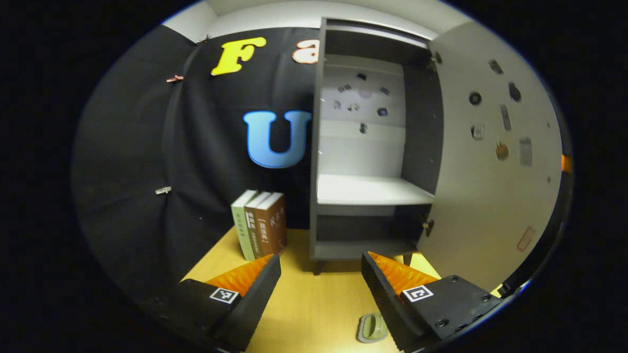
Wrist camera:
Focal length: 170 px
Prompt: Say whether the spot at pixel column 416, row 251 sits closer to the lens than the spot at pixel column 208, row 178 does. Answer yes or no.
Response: yes

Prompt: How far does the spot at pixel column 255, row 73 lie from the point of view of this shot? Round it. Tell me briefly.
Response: Estimated at 27 inches.

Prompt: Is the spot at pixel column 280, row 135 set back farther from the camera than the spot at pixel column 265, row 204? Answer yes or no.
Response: yes

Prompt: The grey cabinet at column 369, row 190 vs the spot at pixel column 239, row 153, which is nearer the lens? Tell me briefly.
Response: Looks like the grey cabinet at column 369, row 190.

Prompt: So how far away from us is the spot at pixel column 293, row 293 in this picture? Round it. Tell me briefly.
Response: Around 15 inches.

